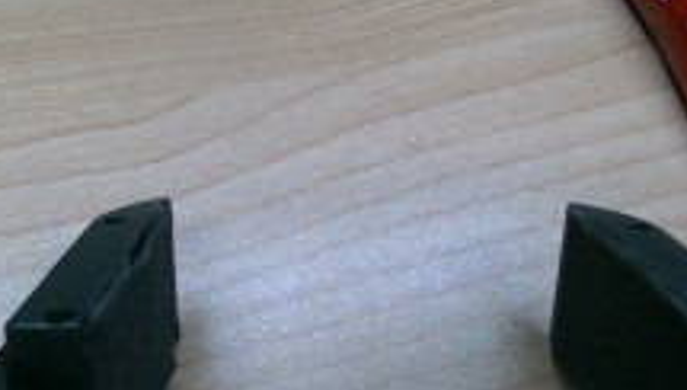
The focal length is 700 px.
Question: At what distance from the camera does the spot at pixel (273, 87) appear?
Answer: 134mm.

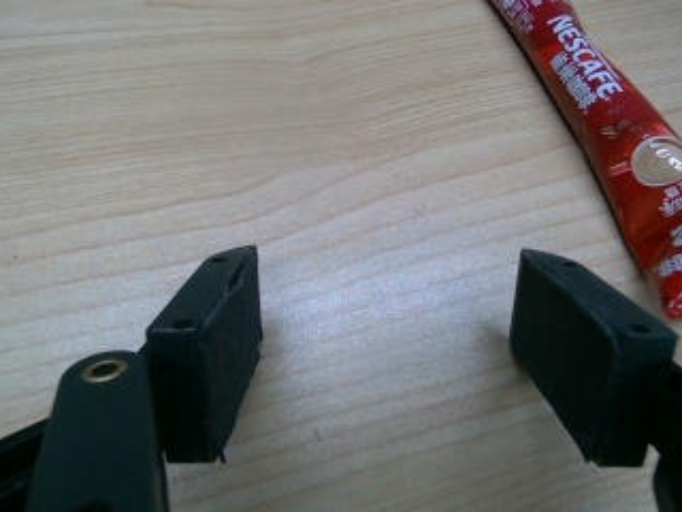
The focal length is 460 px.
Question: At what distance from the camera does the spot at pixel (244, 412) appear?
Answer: 101mm.

